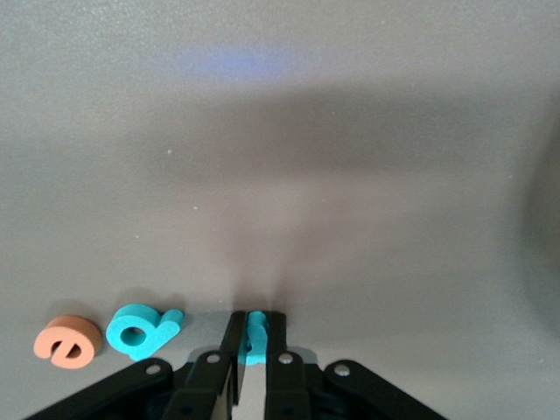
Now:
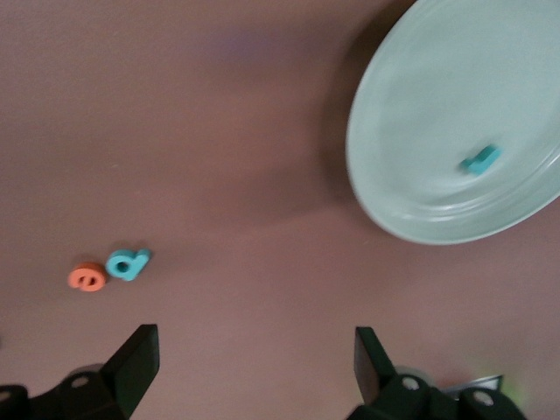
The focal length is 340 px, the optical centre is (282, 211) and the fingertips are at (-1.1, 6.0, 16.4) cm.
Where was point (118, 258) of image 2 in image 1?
[128, 319]
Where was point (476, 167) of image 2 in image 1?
out of view
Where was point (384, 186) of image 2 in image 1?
out of view
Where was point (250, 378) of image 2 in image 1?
out of view
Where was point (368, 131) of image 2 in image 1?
out of view
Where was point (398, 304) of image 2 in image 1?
out of view
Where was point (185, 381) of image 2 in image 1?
out of view
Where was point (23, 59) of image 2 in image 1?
out of view
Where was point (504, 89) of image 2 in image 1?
out of view
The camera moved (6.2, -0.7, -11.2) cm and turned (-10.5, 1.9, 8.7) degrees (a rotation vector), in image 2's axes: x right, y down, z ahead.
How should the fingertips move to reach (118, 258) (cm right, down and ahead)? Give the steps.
Same point in image 1: (128, 319)
Lens distortion: small
Without the rotation = (128, 319) rotated by (10.5, -1.9, -8.7) degrees = (135, 277)
Shift in y = 277 - 258 = 19 px
Pixels from centre = 277 - 211 = 66 px
Depth = (focal length × move down - pixels from centre × move ahead) / shift = (340 × (-0.7) - 66 × (-11.2)) / 19 = (-238 - (-739.2)) / 19 = 501.2 / 19 = 26.4 cm
Right of the camera = (x - centre x) × depth / focal length = (118 - 282) × 26.4 / 340 = -12.7 cm
Down from the camera = (y - centre y) × depth / focal length = (258 - 211) × 26.4 / 340 = 3.6 cm
Offset = (right, down, depth) - fingertips = (-12.7, 3.6, 26.4) - (-1.1, 6.0, 16.4) = (-11.6, -2.4, 10.0) cm
Is that point where the fingertips would close? no
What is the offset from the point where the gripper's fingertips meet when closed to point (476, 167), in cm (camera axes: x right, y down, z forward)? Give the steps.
Same point in image 1: out of view, so can't triangulate
Depth by eye ≈ 26.0 cm
Right of the camera ≈ 15.0 cm
Down from the camera ≈ -3.4 cm
Offset = (right, down, depth) - fingertips = (15.0, -3.4, 26.0) - (-1.1, 6.0, 16.4) = (16.1, -9.4, 9.6) cm
Is that point where the fingertips would close? no
